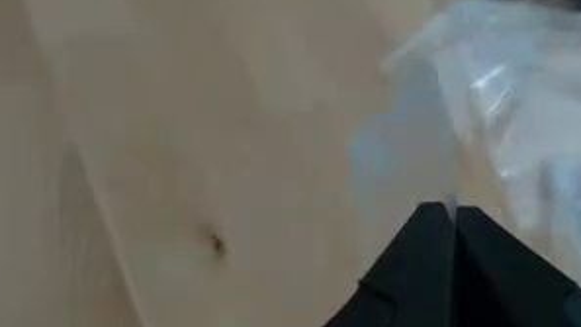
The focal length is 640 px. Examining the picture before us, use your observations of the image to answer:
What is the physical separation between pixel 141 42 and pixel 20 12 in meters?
0.055

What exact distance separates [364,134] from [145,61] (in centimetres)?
11.0

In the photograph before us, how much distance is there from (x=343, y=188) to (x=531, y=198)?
0.100m

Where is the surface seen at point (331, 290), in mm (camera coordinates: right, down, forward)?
(18, 53, 270)

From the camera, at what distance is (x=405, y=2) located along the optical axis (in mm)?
369

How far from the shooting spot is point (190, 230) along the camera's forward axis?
0.893ft

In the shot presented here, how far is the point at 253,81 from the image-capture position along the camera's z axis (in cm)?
31.7

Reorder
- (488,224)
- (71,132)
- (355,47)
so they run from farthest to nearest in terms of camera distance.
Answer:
(355,47) > (71,132) > (488,224)

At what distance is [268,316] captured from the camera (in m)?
0.260

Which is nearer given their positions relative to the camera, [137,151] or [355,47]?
[137,151]

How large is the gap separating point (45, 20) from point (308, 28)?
127 millimetres

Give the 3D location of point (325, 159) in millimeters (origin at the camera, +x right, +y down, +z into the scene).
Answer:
(18, -2, 302)

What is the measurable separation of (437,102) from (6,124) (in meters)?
0.202

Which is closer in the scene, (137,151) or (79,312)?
(79,312)

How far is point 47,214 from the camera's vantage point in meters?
0.265

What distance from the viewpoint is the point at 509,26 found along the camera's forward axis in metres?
0.375

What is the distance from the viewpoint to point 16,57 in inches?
11.71

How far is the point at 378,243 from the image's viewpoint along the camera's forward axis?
28.6 centimetres

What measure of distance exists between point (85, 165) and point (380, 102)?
143 mm

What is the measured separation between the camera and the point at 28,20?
1.013 ft

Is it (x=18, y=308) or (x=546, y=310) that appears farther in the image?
(x=18, y=308)

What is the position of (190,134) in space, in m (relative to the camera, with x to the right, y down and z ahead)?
(-0.043, -0.014, 0.295)

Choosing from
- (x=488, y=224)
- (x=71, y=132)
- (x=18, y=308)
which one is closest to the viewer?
(x=488, y=224)
